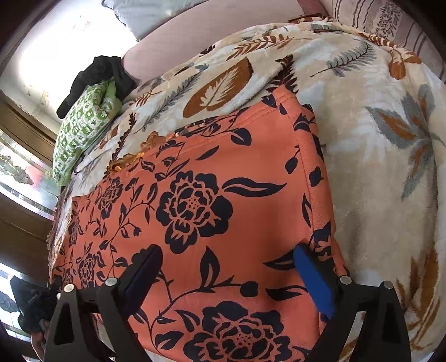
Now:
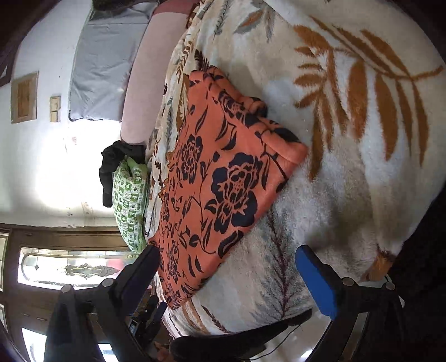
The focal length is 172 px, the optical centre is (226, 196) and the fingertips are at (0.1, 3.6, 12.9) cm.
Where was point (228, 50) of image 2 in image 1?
[345, 116]
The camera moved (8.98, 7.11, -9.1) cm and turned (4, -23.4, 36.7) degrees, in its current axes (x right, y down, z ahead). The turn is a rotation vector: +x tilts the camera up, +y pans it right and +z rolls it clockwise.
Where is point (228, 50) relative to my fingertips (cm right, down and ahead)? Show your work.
Match in image 1: (345, 116)
Lens distortion: too large to triangulate
Estimated depth ≈ 19.0 cm
Right of the camera ≈ 0.3 cm
Down from the camera ≈ -22.2 cm
From the fingertips = (right, down, depth) - fingertips = (0.3, -22.2, 19.0) - (0.1, 3.6, 12.9) = (0.2, -25.8, 6.1) cm
Between the fingers? no
